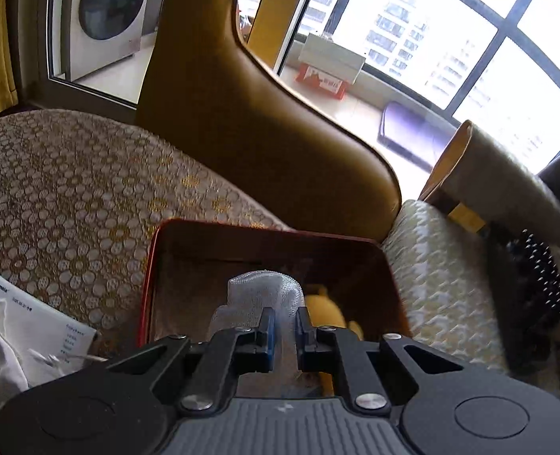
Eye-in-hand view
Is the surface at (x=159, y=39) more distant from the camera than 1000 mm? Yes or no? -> No.
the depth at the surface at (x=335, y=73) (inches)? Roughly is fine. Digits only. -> 72
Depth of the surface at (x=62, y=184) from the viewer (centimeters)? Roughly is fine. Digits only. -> 25
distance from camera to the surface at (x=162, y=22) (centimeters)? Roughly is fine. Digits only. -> 47
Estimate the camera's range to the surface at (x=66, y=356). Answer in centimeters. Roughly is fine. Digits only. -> 15
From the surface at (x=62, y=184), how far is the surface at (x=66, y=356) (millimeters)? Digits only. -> 192
